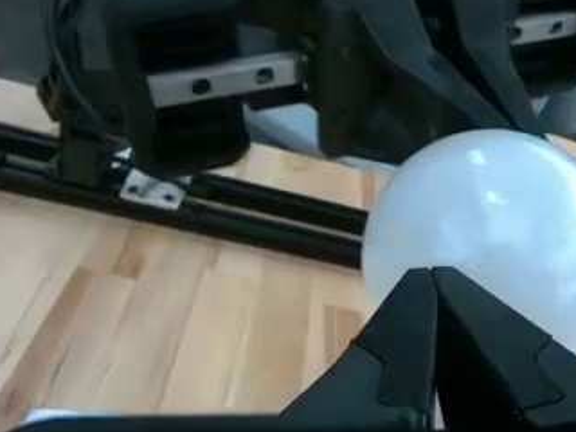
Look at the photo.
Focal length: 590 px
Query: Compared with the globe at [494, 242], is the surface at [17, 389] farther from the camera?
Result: yes
